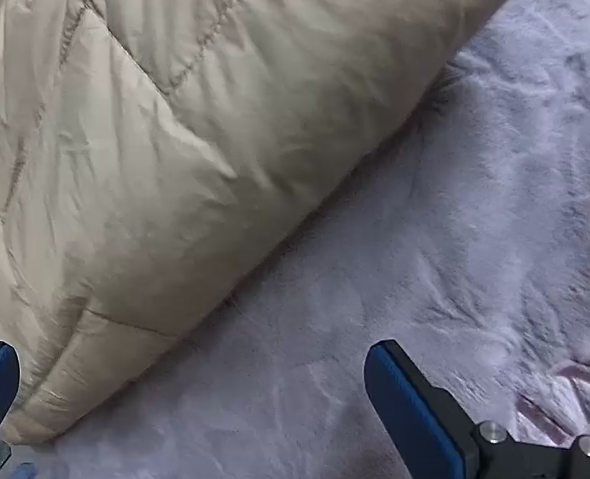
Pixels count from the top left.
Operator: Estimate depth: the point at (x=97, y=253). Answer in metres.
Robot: That's 0.132 metres.
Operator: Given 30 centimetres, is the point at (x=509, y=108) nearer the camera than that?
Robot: yes
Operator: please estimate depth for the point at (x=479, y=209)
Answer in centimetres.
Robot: About 12.5 centimetres from the camera.
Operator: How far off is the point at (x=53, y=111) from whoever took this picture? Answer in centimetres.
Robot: Roughly 13.5 centimetres.
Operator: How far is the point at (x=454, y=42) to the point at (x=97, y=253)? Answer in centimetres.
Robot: Roughly 13.0 centimetres.
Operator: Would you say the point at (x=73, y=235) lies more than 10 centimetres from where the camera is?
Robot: yes
